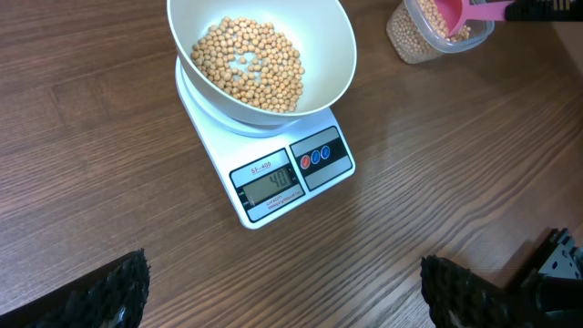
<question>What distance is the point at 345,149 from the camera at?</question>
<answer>That's 0.347m.</answer>
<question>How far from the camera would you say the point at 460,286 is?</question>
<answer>0.079m.</answer>
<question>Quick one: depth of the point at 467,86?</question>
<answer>The point at 467,86 sits about 0.499m away.</answer>
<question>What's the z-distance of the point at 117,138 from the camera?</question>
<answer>Approximately 0.274m.</answer>
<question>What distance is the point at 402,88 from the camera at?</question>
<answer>Estimated at 0.435m.</answer>
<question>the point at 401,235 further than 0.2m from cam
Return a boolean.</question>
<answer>True</answer>
